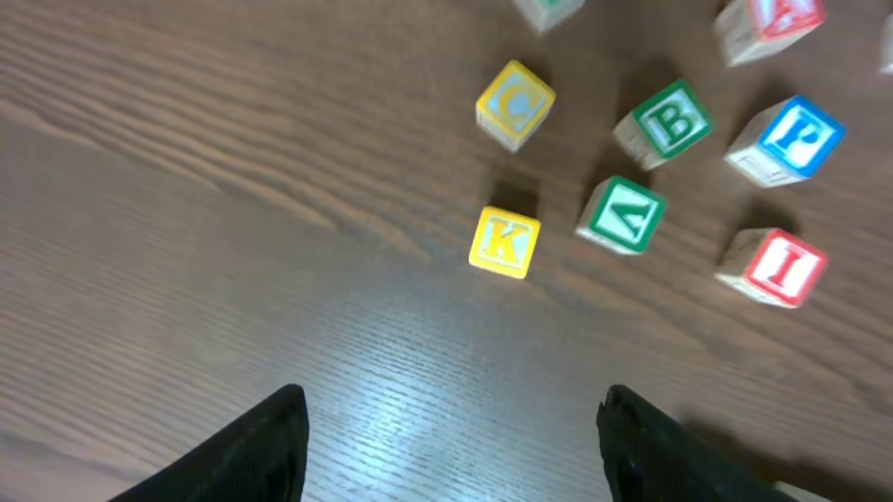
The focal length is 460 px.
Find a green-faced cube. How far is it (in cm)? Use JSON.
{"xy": [624, 208], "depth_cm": 22.4}
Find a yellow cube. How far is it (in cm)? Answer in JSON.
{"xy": [516, 99], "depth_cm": 22.7}
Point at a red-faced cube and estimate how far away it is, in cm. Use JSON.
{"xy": [773, 265], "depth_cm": 21.8}
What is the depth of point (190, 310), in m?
0.275
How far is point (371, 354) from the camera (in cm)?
26.6
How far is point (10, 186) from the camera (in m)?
0.284
